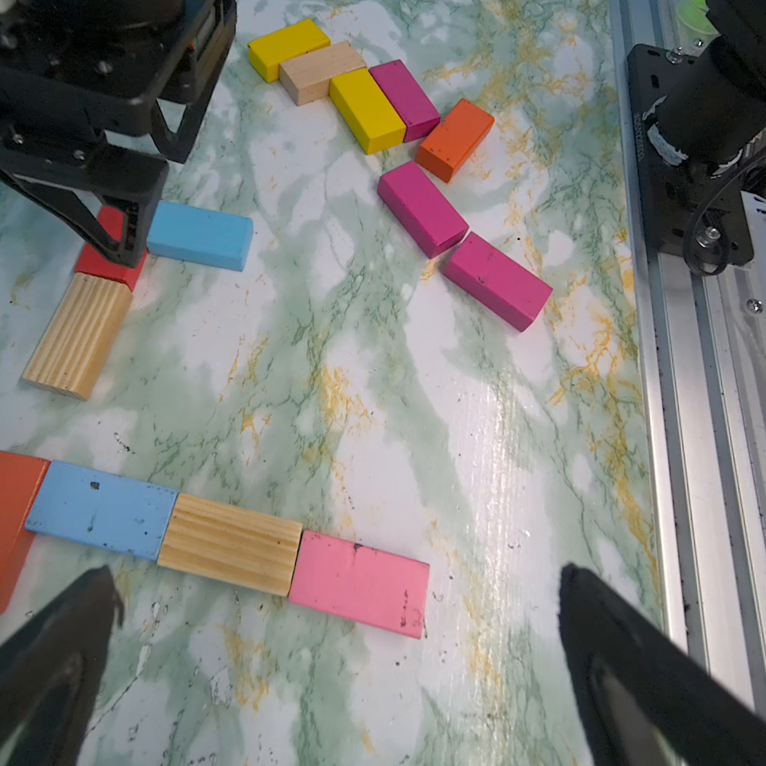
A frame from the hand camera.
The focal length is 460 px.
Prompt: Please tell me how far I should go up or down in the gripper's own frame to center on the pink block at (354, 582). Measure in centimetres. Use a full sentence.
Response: The up/down move of the end effector in its own frame that lines it up with the pink block at (354, 582) is 9.8 cm down.

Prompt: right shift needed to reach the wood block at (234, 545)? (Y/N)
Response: N

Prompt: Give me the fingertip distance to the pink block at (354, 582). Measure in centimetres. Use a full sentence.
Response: The straight-line distance between the gripper tips and the pink block at (354, 582) is 12.4 cm.

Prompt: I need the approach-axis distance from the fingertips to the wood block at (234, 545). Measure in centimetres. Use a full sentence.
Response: Along where the gripper points, the separation between its tips and the wood block at (234, 545) is 8.3 cm.

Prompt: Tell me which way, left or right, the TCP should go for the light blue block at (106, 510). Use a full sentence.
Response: Aligning the TCP with the light blue block at (106, 510) requires a shift to the left.

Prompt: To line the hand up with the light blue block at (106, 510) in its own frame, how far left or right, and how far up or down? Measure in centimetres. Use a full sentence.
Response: The alignment correction needed for the light blue block at (106, 510) in gripper coordinates is 9.9 cm to the left and 7.3 cm down.

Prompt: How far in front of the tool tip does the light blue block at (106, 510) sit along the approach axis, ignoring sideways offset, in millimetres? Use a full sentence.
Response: In the gripper's forward direction, the gap from the tips to the light blue block at (106, 510) measures 89 mm.

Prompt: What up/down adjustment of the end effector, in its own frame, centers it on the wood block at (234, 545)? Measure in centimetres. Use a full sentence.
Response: The up/down offset of the wood block at (234, 545) from the tool axis, in the tool frame, is 8.6 cm down.

